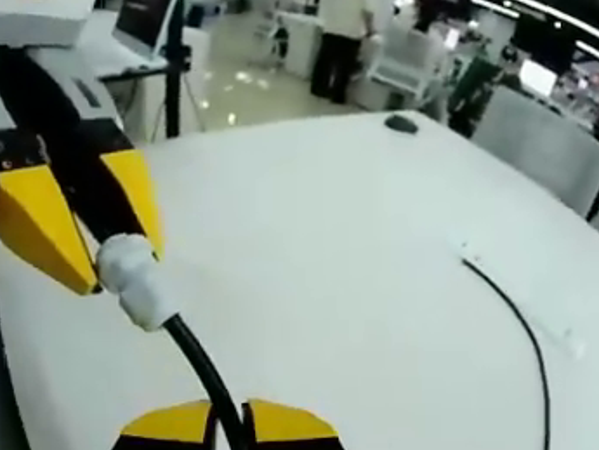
**Question:** Is it the surface at (249, 179) or the surface at (11, 211) that's closer to the camera?
**Answer:** the surface at (11, 211)

**Question:** Is it the surface at (353, 91) or the surface at (263, 167) that's closer to the camera?
**Answer:** the surface at (263, 167)

**Question:** Is it the surface at (341, 209) or the surface at (445, 285) that's closer to the camera?
**Answer:** the surface at (445, 285)

**Question:** how far between the surface at (445, 285) and the surface at (249, 179)
(in m)
**Answer:** ~0.335 metres

**Question:** So how far away from us is the surface at (379, 198) in this picture? (in m)
**Answer:** ~0.613 metres

**Question:** Using depth, how far is the surface at (379, 198) from the surface at (263, 167)? (in m)
**Answer:** ~0.204 metres

